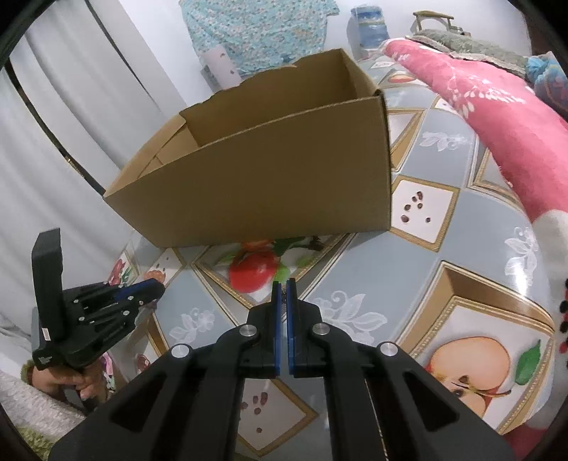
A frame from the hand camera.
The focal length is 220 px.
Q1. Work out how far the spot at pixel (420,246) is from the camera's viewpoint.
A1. The distance between the lens and the spot at pixel (420,246) is 0.143 metres.

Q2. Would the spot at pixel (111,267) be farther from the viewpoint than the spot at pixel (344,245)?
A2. yes

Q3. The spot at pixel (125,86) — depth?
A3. In this image, the depth of the spot at pixel (125,86) is roughly 1.024 metres.

